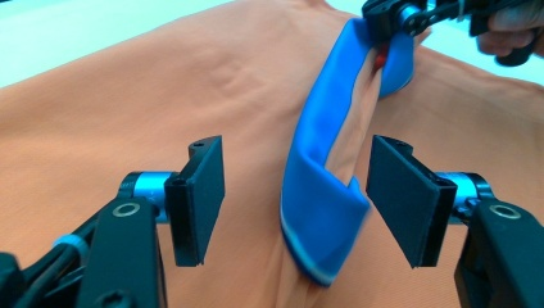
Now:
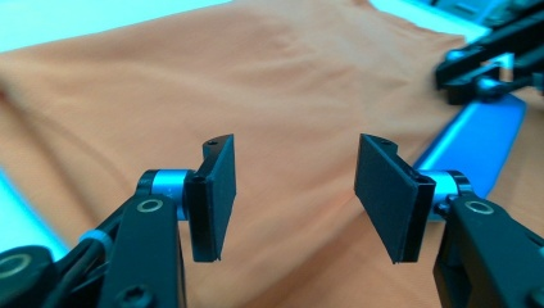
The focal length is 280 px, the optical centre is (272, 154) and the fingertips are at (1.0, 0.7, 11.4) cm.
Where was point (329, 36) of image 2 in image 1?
[279, 58]
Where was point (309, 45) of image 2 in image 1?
[256, 75]
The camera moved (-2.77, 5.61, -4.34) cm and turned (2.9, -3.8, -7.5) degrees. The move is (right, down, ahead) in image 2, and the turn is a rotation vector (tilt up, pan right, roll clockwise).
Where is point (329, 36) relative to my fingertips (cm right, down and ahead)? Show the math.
In image 1: (279, 58)
Lens distortion: small
With the camera's turn undone = (279, 58) rotated by (-2.9, 3.8, 7.5) degrees = (309, 76)
Disparity in y = 76 - 36 = 40 px
Pixels from centre = 76 - 154 = -78 px
Depth = (focal length * move down - pixels from centre * move ahead) / disparity = (280 * 5.61 - (-78) * (-4.34)) / 40 = (1570.8 - 338.52) / 40 = 1232.28 / 40 = 30.8 cm
Right of the camera = (x - centre x) * depth / focal length = (329 - 272) * 30.8 / 280 = 6.3 cm
Down from the camera = (y - centre y) * depth / focal length = (36 - 154) * 30.8 / 280 = -13.0 cm
Offset = (right, down, depth) - fingertips = (6.3, -13.0, 30.8) - (1.0, 0.7, 11.4) = (5.3, -13.7, 19.4) cm
Would the fingertips close on that exact spot? no
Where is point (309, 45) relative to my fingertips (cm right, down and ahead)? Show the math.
In image 1: (256, 75)
Lens distortion: small
With the camera's turn undone = (256, 75) rotated by (-2.9, 3.8, 7.5) degrees = (284, 90)
Disparity in y = 90 - 45 = 45 px
Pixels from centre = 90 - 154 = -64 px
Depth = (focal length * move down - pixels from centre * move ahead) / disparity = (280 * 5.61 - (-64) * (-4.34)) / 45 = (1570.8 - 277.76) / 45 = 1293.04 / 45 = 28.7 cm
Right of the camera = (x - centre x) * depth / focal length = (309 - 272) * 28.7 / 280 = 3.8 cm
Down from the camera = (y - centre y) * depth / focal length = (45 - 154) * 28.7 / 280 = -11.2 cm
Offset = (right, down, depth) - fingertips = (3.8, -11.2, 28.7) - (1.0, 0.7, 11.4) = (2.8, -11.9, 17.3) cm
Would the fingertips close on that exact spot? no
